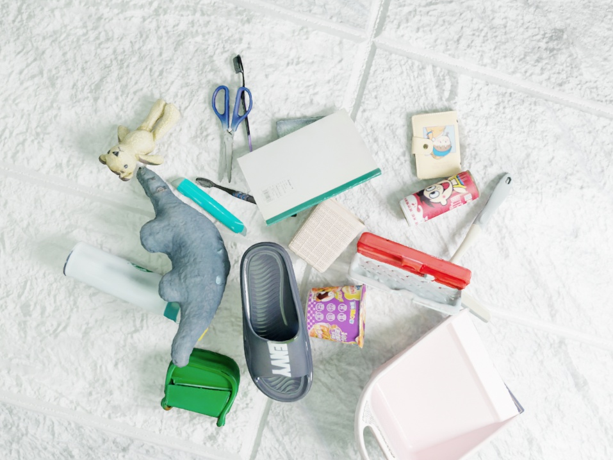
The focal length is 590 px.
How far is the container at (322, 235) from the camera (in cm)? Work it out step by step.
Opposite edges: (346, 208), (305, 261)
True span ≈ 11.5 cm
Apparent span = √((346 - 305)² + (261 - 208)²) = 67 px
Distance from the camera = focal length · true span / apparent span = 590 · 11.5 / 67 = 101.3 cm
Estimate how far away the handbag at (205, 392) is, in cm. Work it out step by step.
Opposite edges: (166, 373), (236, 395)
True span ≈ 13.0 cm
Apparent span = √((236 - 166)² + (395 - 373)²) = 73 px
Distance from the camera = focal length · true span / apparent span = 590 · 13.0 / 73 = 105.1 cm
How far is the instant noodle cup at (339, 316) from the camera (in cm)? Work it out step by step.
Opposite edges: (360, 285), (361, 347)
True span ≈ 10.9 cm
Apparent span = √((361 - 360)² + (347 - 285)²) = 62 px
Distance from the camera = focal length · true span / apparent span = 590 · 10.9 / 62 = 103.7 cm
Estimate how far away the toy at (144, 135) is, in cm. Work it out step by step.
Opposite edges: (101, 163), (179, 111)
True span ≈ 16.0 cm
Apparent span = √((179 - 101)² + (163 - 111)²) = 94 px
Distance from the camera = focal length · true span / apparent span = 590 · 16.0 / 94 = 100.4 cm
